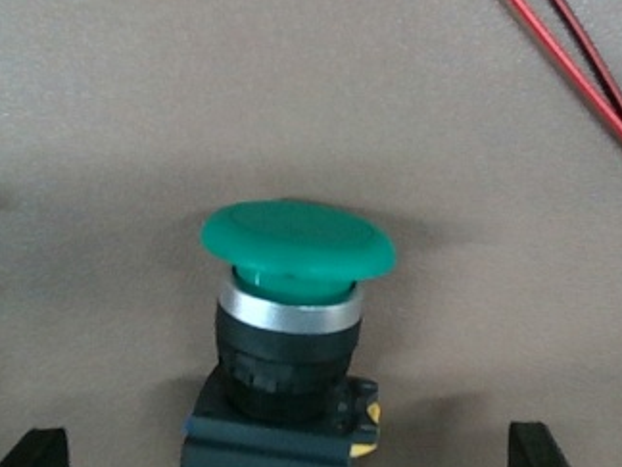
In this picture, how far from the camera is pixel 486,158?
Somewhere near 16 cm.

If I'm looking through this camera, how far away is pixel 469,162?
Close to 16 cm.

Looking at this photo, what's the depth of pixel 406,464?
Its depth is about 18 cm.

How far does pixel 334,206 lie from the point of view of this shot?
Its depth is about 17 cm.

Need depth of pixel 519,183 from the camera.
Maybe 16 cm.

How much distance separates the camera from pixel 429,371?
Somewhere near 17 cm.

